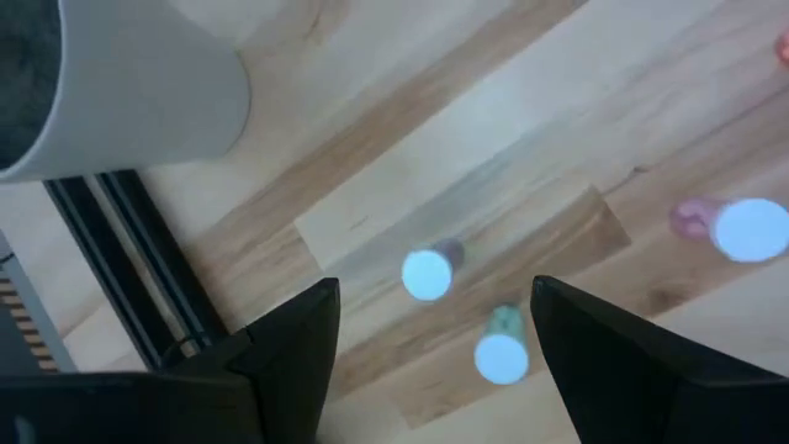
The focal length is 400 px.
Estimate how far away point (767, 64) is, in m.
0.205
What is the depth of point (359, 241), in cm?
28.4
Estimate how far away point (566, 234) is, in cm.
24.2
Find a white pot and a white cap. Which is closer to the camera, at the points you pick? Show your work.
White pot: at (152, 102), depth ~ 21.5 cm
White cap: at (748, 233), depth ~ 16.3 cm
Compare the depths: 16.3 < 21.5
Closer to the camera: white cap
